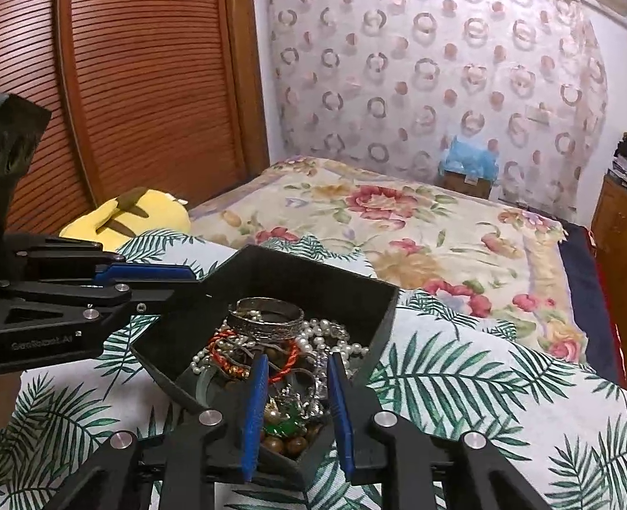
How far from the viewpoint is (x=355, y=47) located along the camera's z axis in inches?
63.32

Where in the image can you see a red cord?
(290, 362)

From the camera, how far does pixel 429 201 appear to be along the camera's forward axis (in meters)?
1.100

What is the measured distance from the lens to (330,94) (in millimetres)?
1873

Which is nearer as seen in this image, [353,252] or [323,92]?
[353,252]

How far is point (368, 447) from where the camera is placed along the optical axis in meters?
0.066

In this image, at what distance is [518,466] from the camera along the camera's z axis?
0.119m

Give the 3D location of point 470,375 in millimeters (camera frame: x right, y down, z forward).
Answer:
(118, 85, 184)

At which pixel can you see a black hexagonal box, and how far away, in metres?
[327, 277], 0.210 metres

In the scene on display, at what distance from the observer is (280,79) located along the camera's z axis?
1953 millimetres

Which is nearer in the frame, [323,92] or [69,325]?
[69,325]

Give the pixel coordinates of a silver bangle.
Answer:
[265, 318]

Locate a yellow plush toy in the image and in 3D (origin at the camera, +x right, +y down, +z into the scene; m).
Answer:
(131,215), at (-0.440, -0.109, 0.621)

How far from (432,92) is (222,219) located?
1550 millimetres

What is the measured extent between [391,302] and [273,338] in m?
0.082

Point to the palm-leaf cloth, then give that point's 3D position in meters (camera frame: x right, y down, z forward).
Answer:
[467,374], at (0.116, 0.084, 0.186)

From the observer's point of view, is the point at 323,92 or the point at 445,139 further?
the point at 323,92

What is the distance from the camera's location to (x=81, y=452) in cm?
13.2

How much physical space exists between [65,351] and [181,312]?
0.113 meters

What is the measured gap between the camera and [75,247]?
0.136 metres

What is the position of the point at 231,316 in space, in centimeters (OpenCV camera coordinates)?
(-5.9, 4.4, 20.5)

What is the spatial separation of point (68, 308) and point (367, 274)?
1.903 ft
